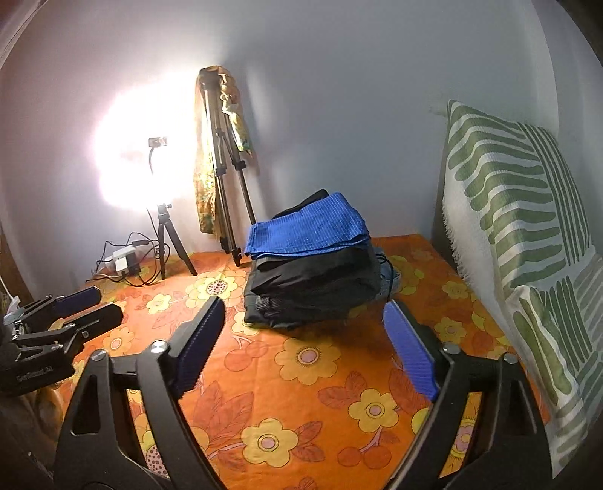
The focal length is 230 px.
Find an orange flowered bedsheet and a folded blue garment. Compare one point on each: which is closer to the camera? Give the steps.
Orange flowered bedsheet: pixel (294, 396), depth ≈ 27.7 cm
Folded blue garment: pixel (307, 226), depth ≈ 43.9 cm
Comparison: 27.7 < 43.9
Answer: orange flowered bedsheet
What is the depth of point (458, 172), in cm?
47.7
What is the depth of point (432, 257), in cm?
55.6
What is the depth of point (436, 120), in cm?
51.7
